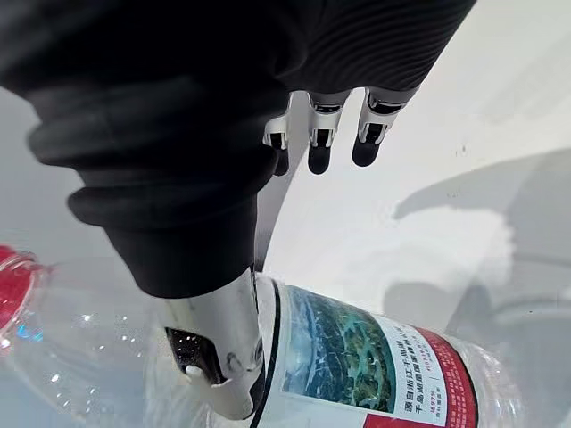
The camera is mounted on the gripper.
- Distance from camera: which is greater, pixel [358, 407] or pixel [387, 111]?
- Pixel [387, 111].
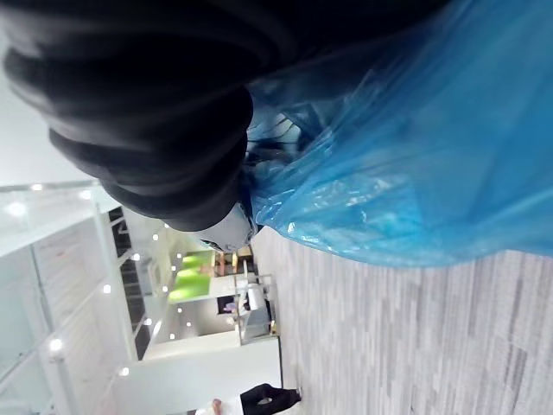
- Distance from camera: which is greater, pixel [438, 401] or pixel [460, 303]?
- Pixel [438, 401].
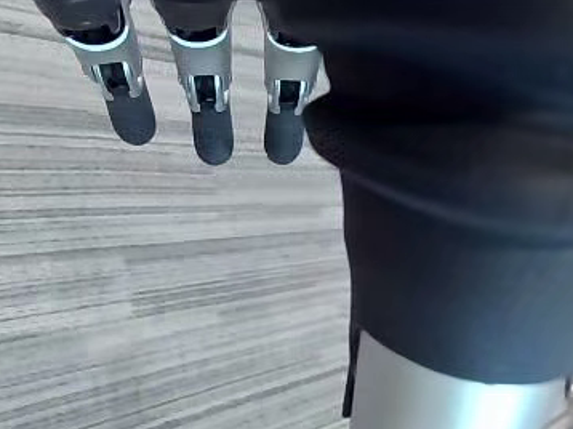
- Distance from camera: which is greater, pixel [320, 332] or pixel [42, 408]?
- Pixel [320, 332].
